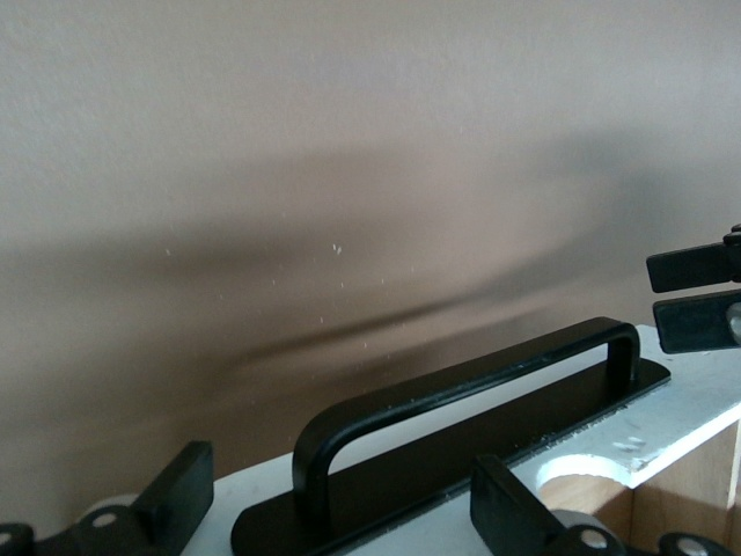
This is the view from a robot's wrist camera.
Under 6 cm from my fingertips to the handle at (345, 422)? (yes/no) Yes.
